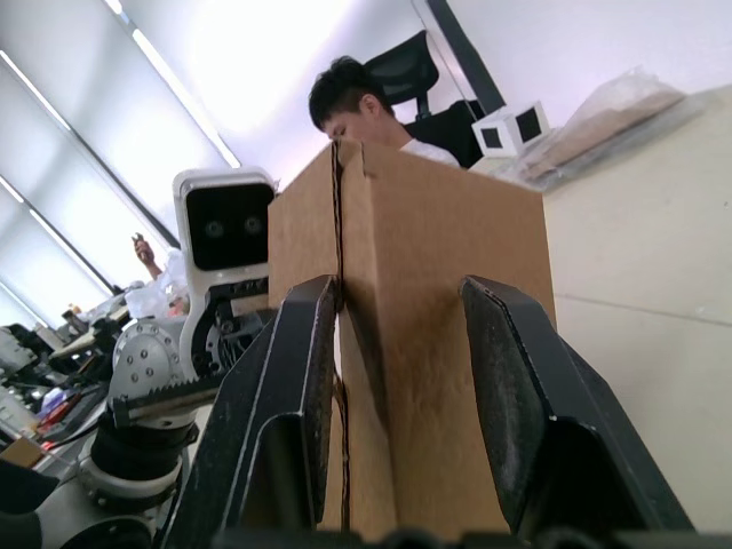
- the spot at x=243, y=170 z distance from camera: 194 millimeters.
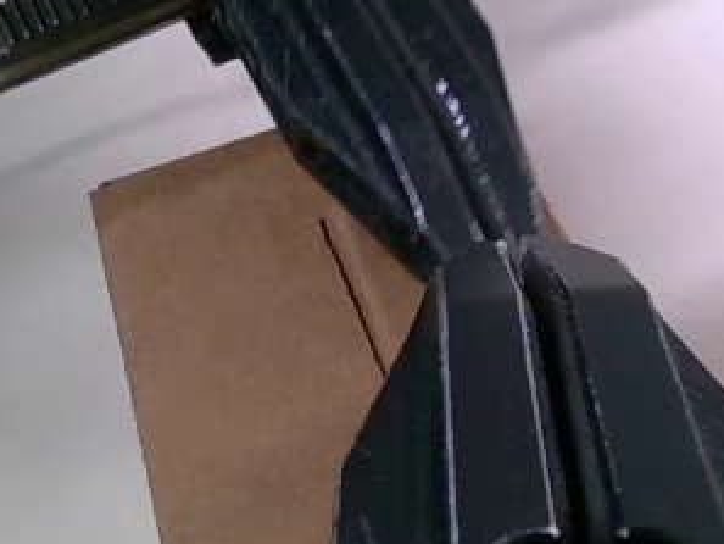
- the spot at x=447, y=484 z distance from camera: 63 millimeters.
